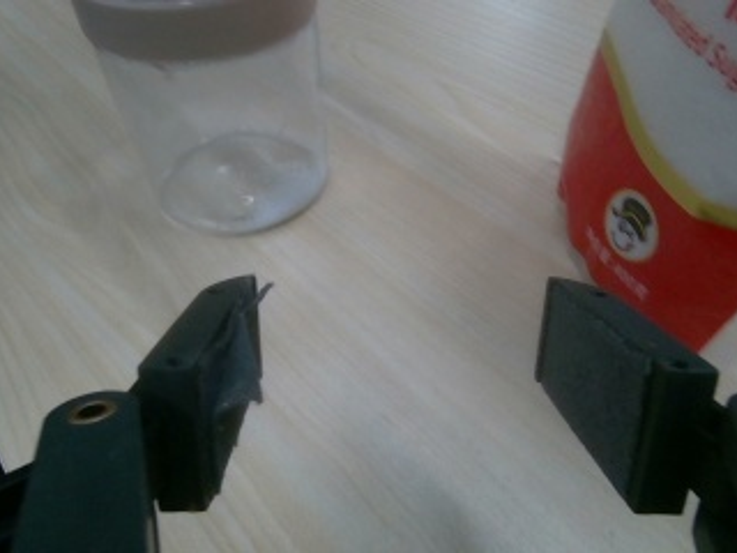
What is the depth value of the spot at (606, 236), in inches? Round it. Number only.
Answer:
7
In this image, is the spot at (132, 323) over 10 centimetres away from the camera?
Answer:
yes
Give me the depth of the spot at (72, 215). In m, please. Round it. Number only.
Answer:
0.22
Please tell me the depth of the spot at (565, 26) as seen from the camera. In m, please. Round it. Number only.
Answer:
0.34
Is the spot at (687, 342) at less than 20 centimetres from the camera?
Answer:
yes
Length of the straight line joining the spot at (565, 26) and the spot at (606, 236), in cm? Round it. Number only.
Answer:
23
